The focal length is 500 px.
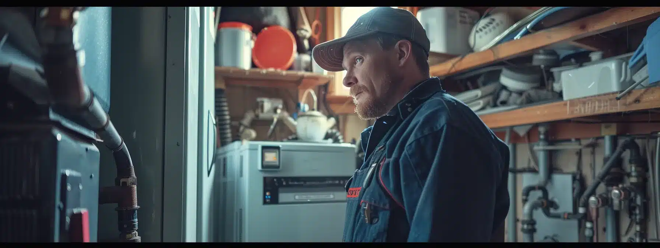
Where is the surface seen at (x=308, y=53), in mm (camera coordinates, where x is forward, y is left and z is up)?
(3098, 137, 437)

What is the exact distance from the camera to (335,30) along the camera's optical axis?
3162 millimetres

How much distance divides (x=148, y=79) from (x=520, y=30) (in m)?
1.62

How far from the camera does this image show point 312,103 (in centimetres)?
324

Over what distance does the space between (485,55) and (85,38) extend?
6.48ft

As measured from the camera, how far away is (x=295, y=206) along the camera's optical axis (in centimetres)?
237

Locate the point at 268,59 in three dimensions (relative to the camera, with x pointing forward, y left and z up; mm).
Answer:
(2898, 358, 373)

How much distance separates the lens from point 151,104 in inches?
51.4

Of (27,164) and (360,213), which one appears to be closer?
(27,164)

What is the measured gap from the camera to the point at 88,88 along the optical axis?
764 mm

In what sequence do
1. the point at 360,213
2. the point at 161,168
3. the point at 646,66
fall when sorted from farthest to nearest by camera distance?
the point at 646,66 > the point at 161,168 > the point at 360,213

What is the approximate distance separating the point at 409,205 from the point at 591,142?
6.40 ft

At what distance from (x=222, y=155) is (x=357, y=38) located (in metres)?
1.66

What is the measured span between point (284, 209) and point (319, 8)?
5.21ft

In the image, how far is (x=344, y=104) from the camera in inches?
126

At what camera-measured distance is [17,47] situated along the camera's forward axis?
687 mm

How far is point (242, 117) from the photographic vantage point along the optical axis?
10.3ft

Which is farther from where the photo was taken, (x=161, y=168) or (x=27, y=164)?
(x=161, y=168)

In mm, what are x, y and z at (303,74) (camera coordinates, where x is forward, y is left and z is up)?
(2871, 154, 286)

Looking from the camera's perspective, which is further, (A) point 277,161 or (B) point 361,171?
(A) point 277,161

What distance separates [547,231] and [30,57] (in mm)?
2619

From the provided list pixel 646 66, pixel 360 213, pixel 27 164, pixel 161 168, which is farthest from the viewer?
pixel 646 66

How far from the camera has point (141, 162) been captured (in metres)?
1.29
